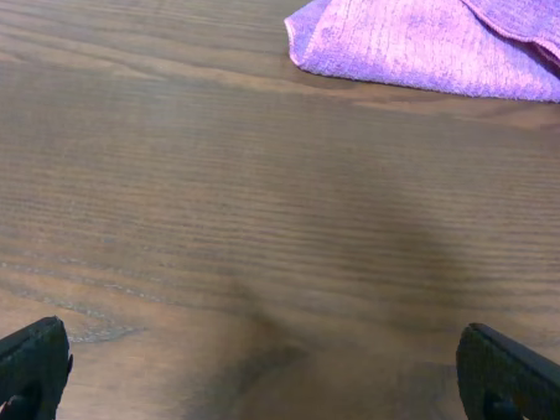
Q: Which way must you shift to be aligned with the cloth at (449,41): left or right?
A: right
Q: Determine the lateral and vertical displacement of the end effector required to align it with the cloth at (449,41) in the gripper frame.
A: 13.6 centimeters right, 6.0 centimeters up
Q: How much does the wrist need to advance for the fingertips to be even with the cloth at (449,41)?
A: 24.1 centimeters
